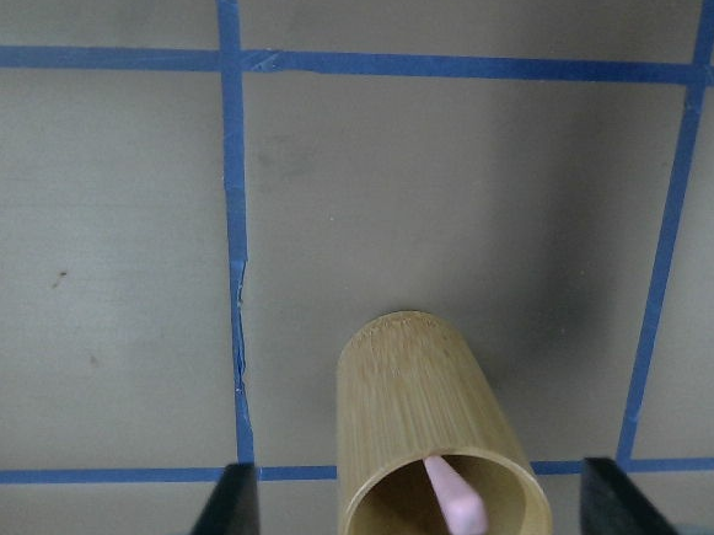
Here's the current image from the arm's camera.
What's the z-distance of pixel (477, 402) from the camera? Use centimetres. Roughly 23.9 cm.
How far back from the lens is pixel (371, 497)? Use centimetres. Around 26.9 cm.
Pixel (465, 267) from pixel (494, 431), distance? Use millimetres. Straight line: 112 mm.
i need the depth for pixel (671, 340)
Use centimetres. It's about 33.3 cm away.
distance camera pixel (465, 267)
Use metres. Somewhere near 0.314 m.
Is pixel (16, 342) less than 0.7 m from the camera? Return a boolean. true
